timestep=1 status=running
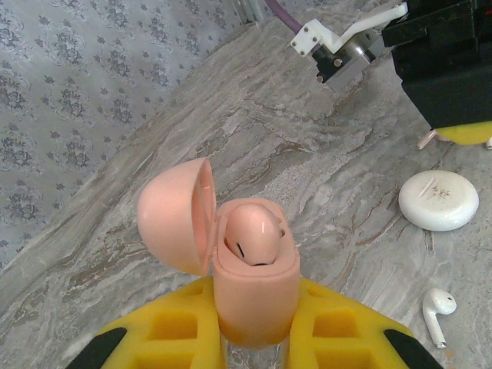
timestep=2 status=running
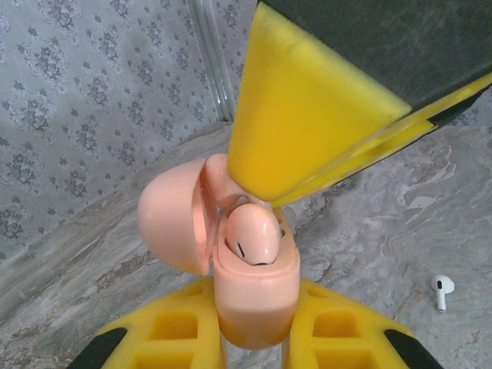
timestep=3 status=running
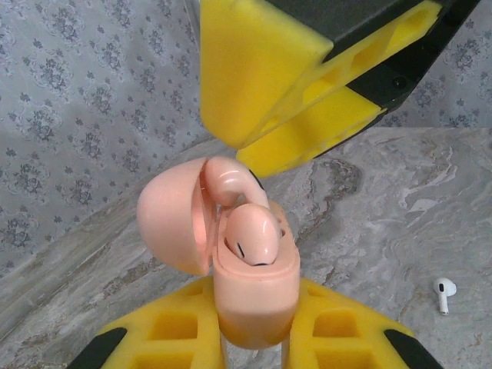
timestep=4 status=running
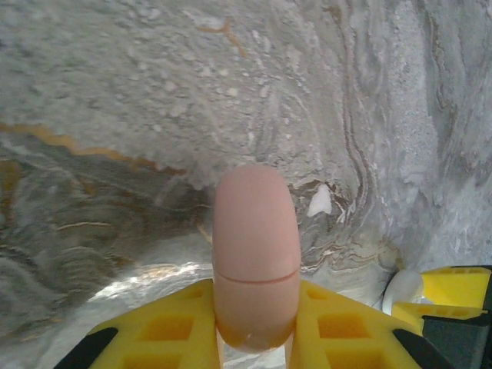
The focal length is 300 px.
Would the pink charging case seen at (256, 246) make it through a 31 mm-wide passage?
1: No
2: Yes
2
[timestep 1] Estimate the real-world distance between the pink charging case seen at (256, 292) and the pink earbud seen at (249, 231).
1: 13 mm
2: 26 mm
1
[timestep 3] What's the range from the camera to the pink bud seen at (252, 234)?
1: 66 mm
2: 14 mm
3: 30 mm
1
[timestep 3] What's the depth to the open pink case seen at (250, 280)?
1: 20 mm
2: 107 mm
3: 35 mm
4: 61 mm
4
